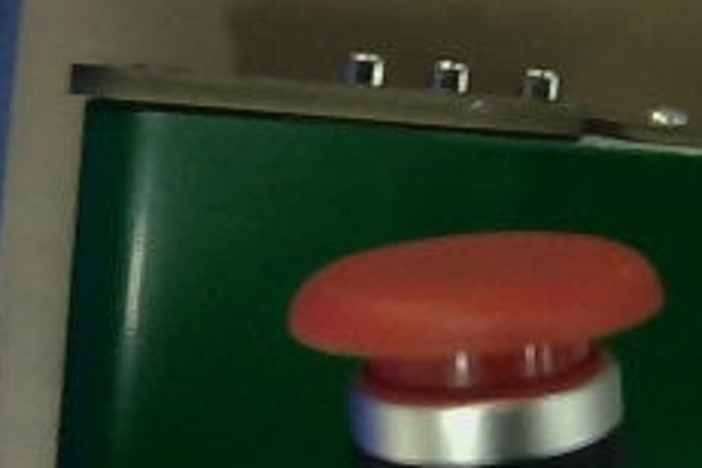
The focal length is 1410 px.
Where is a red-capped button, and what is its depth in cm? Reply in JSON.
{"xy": [481, 311], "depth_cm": 14.5}
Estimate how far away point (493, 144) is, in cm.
22.1
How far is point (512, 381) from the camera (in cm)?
14.6
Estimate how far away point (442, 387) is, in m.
0.147
